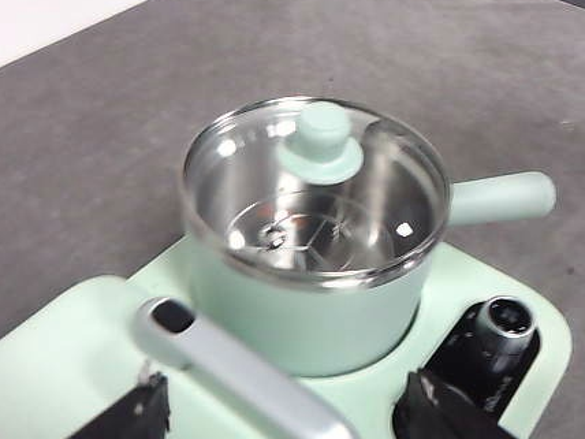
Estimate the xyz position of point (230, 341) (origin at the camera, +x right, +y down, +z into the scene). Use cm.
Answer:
(-3.0, 6.0, 30.2)

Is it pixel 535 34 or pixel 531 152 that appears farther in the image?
pixel 535 34

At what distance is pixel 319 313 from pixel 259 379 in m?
0.054

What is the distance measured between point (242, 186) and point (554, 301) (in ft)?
0.893

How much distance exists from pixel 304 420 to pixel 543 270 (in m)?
0.321

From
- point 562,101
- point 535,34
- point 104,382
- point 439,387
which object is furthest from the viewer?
point 535,34

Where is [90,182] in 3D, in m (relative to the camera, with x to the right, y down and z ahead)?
(-0.184, -0.033, 0.567)

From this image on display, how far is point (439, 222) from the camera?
34.6cm

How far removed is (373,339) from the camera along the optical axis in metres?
0.358

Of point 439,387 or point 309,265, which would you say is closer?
point 439,387

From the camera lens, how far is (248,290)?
0.329 metres

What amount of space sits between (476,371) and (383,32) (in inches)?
20.77

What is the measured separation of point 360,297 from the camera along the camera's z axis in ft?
1.056

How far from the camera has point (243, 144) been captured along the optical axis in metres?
0.402

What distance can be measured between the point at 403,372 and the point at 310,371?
5.8cm

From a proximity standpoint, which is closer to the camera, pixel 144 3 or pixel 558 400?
pixel 558 400

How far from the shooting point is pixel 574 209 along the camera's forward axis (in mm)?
574

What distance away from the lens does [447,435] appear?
94 mm

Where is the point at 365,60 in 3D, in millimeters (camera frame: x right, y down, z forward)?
(86, -187, 743)

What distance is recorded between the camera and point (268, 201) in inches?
15.55

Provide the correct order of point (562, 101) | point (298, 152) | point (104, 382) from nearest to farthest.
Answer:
1. point (104, 382)
2. point (298, 152)
3. point (562, 101)

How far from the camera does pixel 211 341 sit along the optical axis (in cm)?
30.1

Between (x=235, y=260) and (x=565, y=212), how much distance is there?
37.4 centimetres
